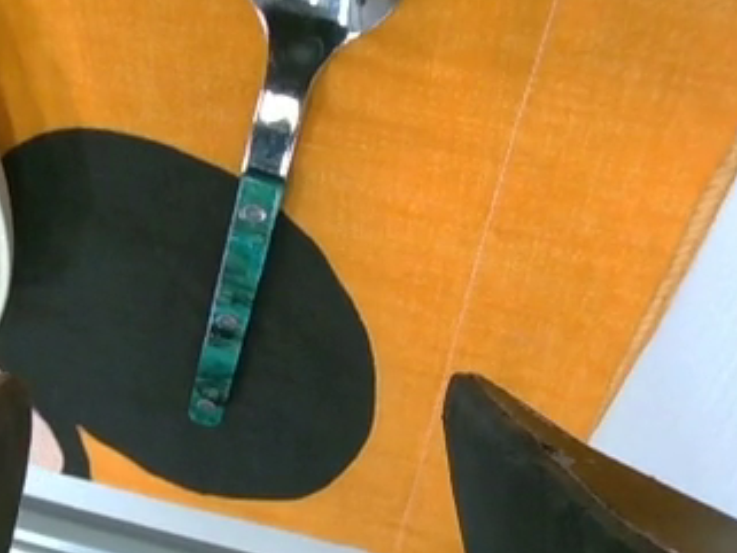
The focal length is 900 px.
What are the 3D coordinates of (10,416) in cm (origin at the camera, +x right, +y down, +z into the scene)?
(-5.3, 2.1, 12.9)

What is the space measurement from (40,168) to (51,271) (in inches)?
1.64

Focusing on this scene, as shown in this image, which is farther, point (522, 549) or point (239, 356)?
point (239, 356)

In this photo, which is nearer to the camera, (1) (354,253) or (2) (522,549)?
(2) (522,549)

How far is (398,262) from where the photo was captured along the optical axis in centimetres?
25.3

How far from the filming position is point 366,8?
0.19m

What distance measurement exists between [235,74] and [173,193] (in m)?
0.04

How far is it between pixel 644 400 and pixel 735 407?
2.5 cm

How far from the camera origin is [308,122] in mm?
226

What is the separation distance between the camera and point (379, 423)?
299 mm

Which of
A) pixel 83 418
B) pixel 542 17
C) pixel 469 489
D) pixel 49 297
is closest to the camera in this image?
pixel 469 489

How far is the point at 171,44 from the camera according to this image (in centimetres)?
21.8

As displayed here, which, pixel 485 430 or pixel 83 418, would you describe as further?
pixel 83 418

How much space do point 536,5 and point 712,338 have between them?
4.33 inches

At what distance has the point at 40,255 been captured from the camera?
10.84 inches

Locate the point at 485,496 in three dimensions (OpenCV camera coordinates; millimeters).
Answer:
(16, 30, 128)

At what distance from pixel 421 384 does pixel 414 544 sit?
89 mm

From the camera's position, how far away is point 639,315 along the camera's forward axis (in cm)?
25.1

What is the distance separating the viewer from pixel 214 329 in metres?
0.28

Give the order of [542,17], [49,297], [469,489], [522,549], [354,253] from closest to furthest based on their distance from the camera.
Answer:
1. [522,549]
2. [469,489]
3. [542,17]
4. [354,253]
5. [49,297]

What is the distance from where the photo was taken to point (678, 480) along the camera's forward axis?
29.7cm

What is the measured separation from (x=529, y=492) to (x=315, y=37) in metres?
0.12

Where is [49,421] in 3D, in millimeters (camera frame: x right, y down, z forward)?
(-123, 56, 335)
